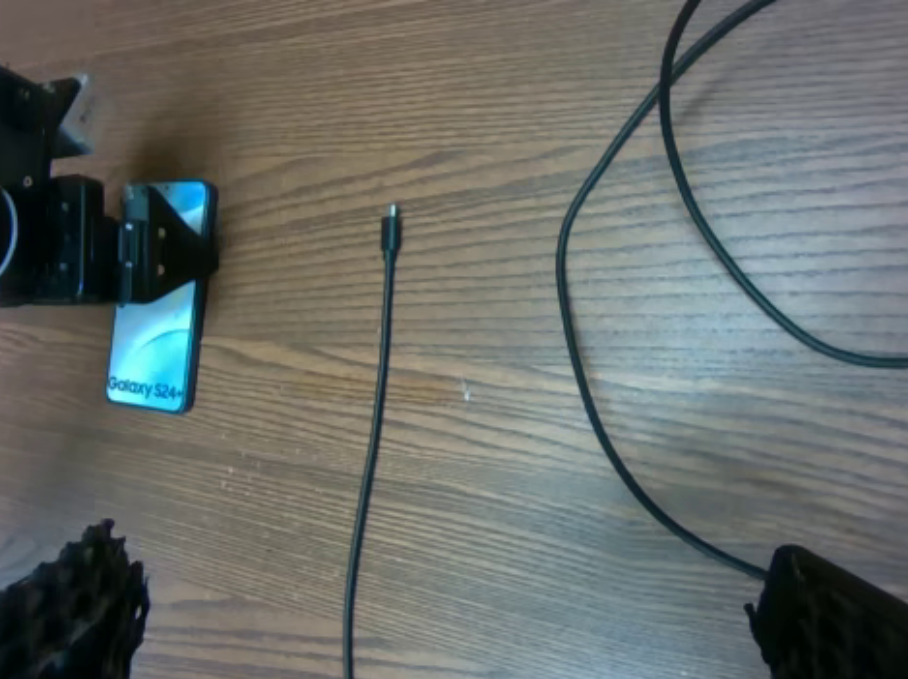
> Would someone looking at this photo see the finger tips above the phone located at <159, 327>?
No
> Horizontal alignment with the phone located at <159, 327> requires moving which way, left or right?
Left
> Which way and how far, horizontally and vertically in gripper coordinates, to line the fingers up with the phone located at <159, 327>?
Left: 8.1 inches, down: 3.7 inches
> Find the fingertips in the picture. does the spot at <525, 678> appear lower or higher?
Lower
